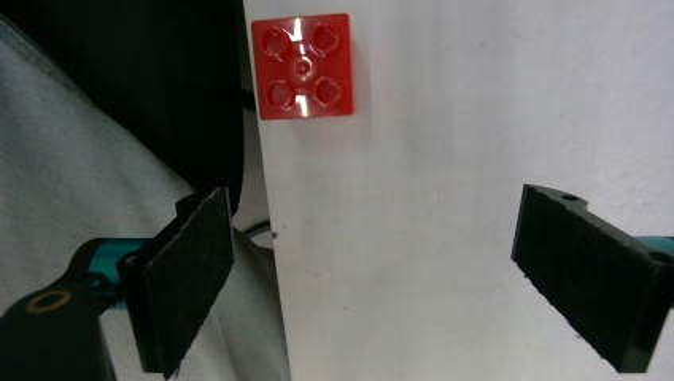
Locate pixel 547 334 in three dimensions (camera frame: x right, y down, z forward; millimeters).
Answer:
(108, 74, 175)

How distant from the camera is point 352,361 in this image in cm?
17.9

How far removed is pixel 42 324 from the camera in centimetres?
5.4

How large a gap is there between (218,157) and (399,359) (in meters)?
0.212

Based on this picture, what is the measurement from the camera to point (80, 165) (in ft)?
0.733

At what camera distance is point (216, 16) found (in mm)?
288

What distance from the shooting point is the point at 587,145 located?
153 mm

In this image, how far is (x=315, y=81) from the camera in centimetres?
11.1

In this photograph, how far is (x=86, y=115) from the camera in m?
0.225

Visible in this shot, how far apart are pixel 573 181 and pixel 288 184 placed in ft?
0.428

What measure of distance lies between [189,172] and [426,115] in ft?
0.662

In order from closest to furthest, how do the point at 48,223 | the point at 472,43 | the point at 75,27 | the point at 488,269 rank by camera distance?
the point at 472,43, the point at 488,269, the point at 48,223, the point at 75,27

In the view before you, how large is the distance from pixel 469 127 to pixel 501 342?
11.1 centimetres

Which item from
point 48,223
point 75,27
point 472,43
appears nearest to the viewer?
point 472,43

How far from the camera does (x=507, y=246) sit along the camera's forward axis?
164mm

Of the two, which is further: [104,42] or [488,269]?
[104,42]

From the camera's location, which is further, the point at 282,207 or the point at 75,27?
the point at 75,27

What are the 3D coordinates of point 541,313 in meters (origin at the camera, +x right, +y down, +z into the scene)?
(0.103, 0.062, 0.172)

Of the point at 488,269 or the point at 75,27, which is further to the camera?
the point at 75,27

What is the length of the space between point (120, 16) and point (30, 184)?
0.431 feet

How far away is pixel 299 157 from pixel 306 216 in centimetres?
2.8

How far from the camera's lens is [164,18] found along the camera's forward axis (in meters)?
0.259

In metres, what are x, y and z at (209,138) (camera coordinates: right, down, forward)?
(-0.106, -0.043, 0.286)
